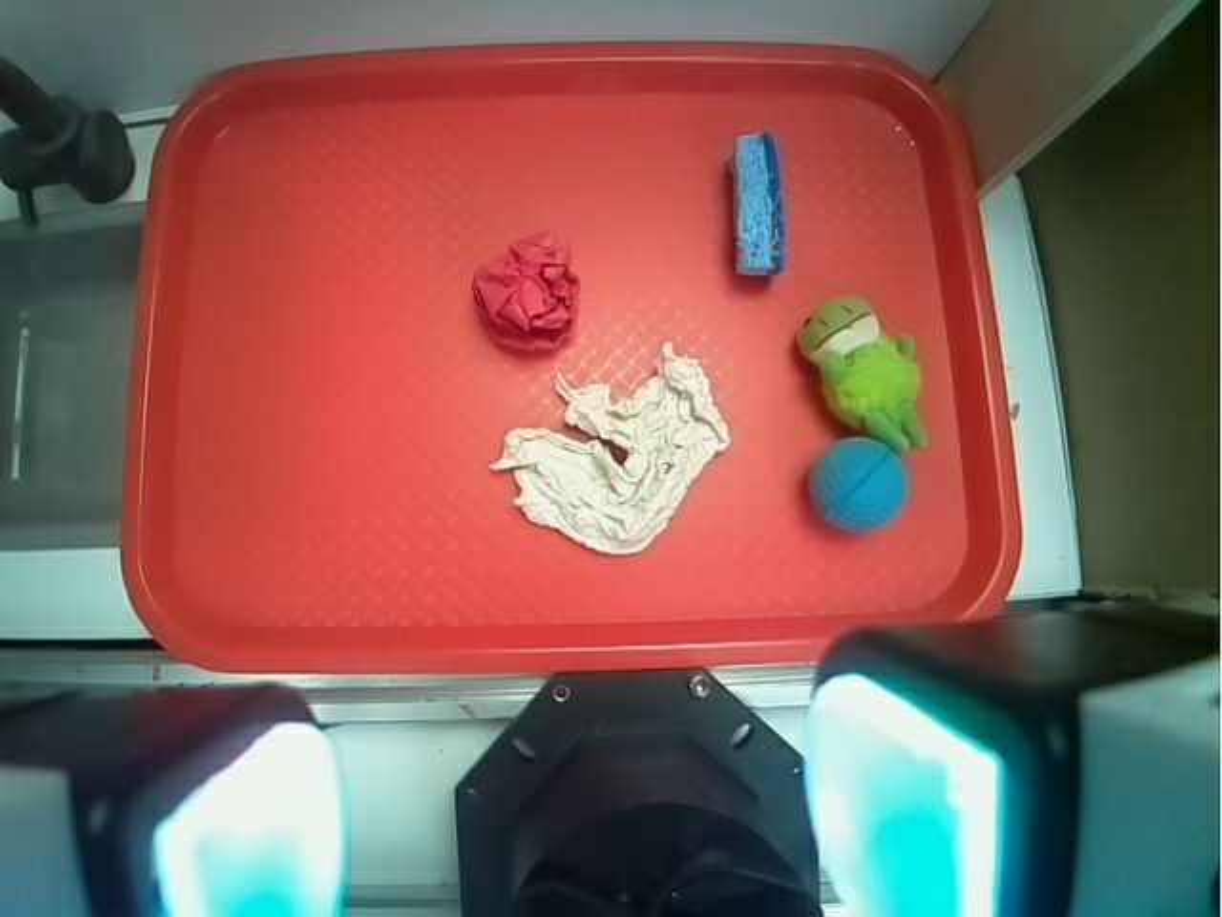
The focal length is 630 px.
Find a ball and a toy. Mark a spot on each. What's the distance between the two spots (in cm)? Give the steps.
Ball: pixel (858, 482), depth ≈ 26.0 cm
Toy: pixel (865, 369), depth ≈ 27.0 cm
Offset across the image ≈ 4.9 cm
Depth offset = 27.0 - 26.0 = 1.0 cm
Total distance = sqrt(offset across the image^2 + depth offset^2) = sqrt(4.9^2 + 1.0^2) = 5.0 cm
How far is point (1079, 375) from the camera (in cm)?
29.9
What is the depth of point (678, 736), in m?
0.258
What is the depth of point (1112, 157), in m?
0.263
